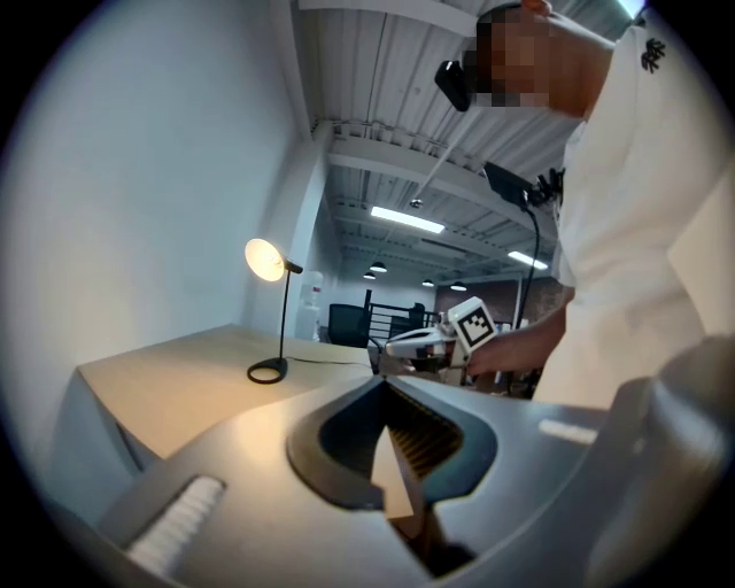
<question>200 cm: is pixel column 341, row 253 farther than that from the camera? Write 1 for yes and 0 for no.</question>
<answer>1</answer>
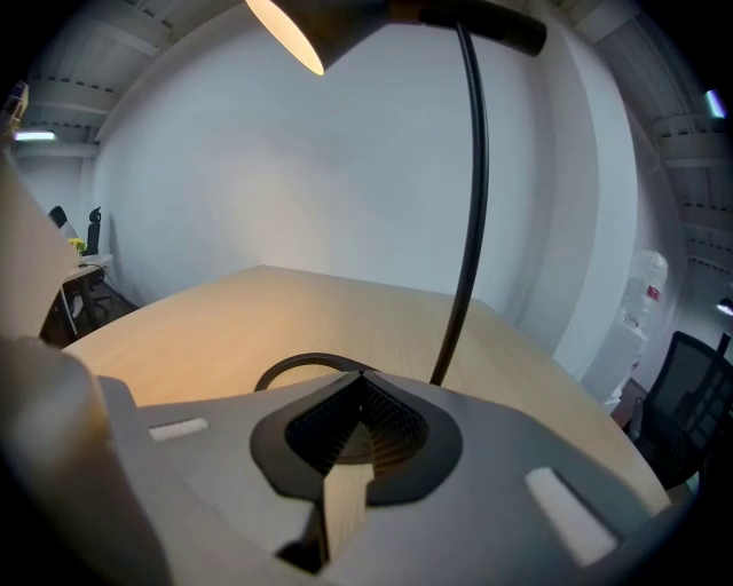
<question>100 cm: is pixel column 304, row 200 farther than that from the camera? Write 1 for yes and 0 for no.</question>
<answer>0</answer>
